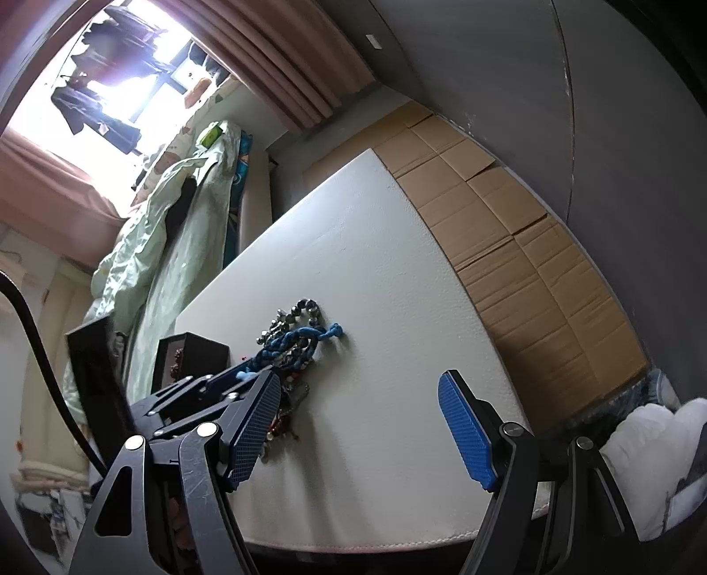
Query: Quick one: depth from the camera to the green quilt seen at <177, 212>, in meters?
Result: 0.679
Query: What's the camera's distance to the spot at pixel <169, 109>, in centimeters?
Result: 150.3
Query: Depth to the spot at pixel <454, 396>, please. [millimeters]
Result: 98
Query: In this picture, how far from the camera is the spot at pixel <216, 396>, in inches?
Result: 7.4
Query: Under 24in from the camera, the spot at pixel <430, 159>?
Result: no
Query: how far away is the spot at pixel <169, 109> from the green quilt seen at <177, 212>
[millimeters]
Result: 2009
